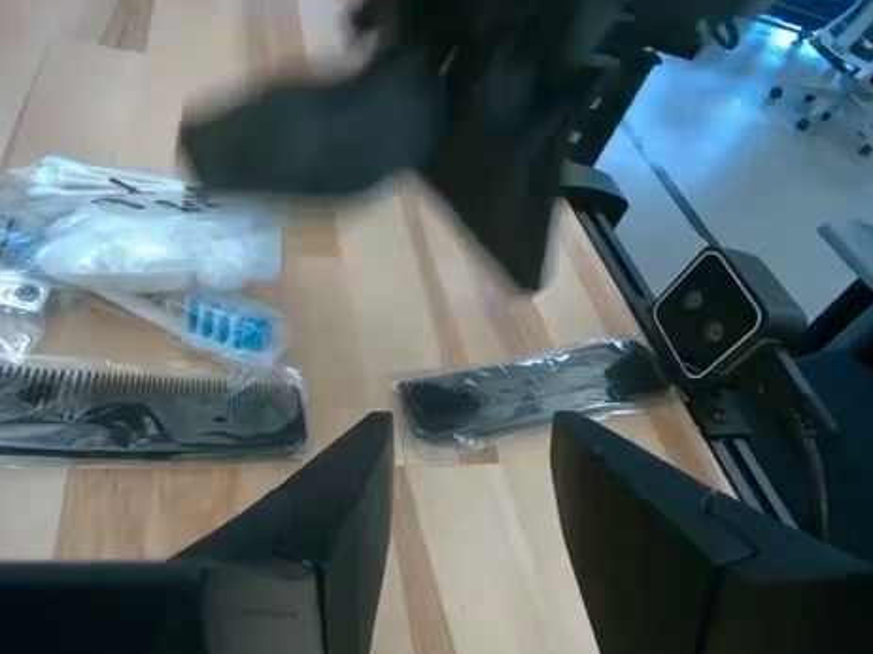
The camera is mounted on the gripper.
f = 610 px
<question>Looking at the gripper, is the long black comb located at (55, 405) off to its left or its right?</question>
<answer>Left</answer>
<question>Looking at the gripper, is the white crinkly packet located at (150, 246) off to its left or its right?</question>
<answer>Left</answer>
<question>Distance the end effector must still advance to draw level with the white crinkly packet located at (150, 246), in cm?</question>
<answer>11.0 centimetres</answer>
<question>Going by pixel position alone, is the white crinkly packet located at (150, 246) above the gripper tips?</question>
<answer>Yes</answer>
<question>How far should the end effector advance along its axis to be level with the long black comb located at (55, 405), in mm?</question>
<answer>66 millimetres</answer>
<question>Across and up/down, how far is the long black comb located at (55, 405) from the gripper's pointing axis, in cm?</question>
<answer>12.2 centimetres left / 2.8 centimetres down</answer>
